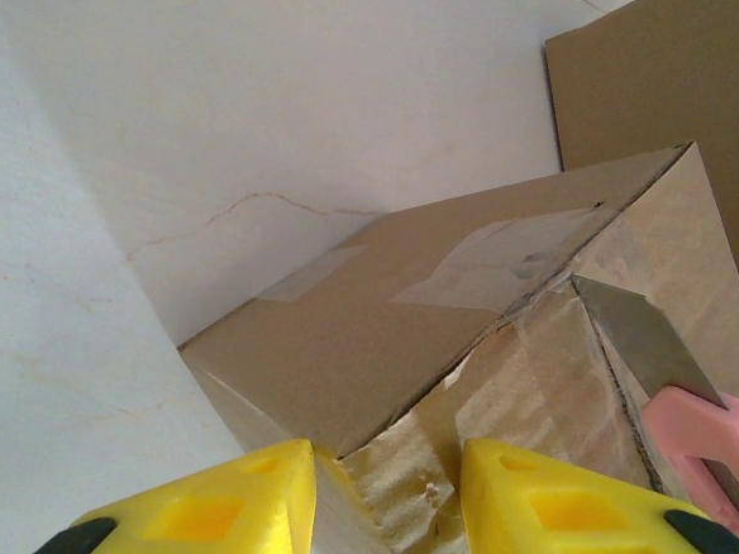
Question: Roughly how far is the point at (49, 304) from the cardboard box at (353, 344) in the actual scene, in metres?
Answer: 0.141 metres

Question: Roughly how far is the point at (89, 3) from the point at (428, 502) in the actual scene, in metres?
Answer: 0.230 metres

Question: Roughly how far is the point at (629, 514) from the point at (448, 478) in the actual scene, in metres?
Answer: 0.036 metres

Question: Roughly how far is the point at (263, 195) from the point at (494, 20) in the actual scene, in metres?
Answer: 0.199 metres

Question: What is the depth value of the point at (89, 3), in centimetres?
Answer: 20.5 centimetres from the camera.

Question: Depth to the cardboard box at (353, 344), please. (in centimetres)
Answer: It's 12.6 centimetres away.

